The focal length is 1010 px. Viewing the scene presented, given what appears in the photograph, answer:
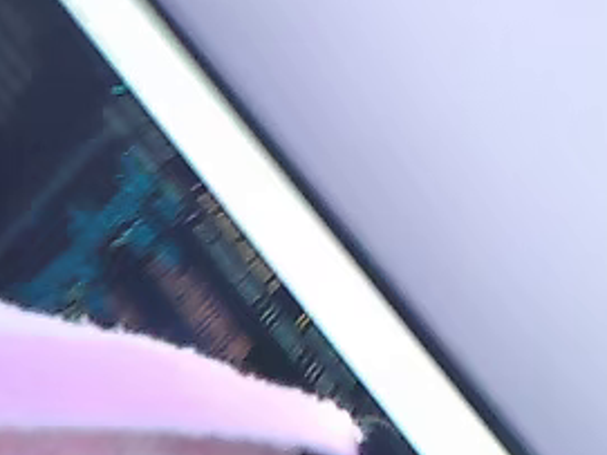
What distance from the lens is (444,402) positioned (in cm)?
31.5

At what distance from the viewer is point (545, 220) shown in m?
0.33

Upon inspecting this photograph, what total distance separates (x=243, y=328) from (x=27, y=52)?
0.404 ft

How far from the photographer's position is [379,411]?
31.8 cm

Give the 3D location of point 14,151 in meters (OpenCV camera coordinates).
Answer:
(-0.101, -0.026, 0.358)

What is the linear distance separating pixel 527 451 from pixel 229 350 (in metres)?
0.10

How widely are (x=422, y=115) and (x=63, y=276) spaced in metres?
0.14

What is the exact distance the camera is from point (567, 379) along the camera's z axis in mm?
330

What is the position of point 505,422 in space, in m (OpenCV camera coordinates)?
(0.064, 0.062, 0.319)

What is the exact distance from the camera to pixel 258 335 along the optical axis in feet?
1.08

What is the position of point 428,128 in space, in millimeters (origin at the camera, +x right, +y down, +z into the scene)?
(43, -33, 343)

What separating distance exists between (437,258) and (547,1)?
0.09 meters

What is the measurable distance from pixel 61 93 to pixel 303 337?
0.12m

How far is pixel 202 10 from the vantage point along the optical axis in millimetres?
358

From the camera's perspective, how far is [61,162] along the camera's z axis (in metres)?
0.35

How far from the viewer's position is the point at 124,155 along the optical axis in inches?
13.61

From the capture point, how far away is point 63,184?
13.86 inches

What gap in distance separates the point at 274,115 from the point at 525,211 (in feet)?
0.30
